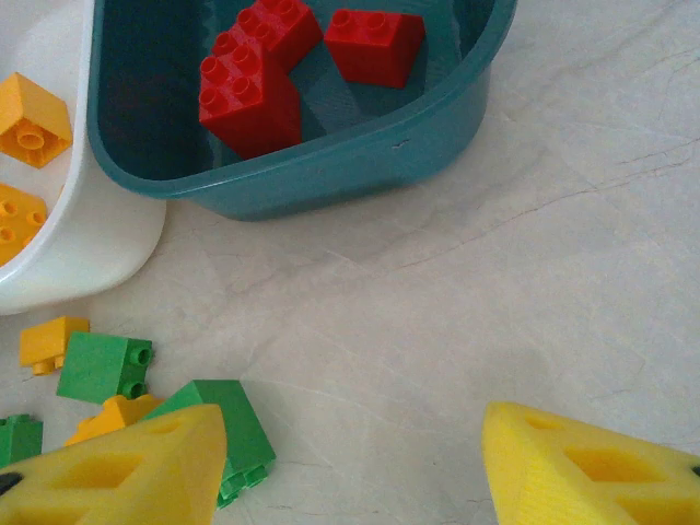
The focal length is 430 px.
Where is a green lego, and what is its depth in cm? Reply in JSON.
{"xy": [105, 366], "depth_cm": 20.0}
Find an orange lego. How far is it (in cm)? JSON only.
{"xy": [35, 123], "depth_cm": 24.5}
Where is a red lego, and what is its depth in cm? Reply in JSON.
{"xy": [373, 44], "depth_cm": 17.7}
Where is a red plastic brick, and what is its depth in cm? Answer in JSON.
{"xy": [248, 98], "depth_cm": 18.0}
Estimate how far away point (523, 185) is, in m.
0.172
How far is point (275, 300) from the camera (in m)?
0.196
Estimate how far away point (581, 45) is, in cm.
17.9
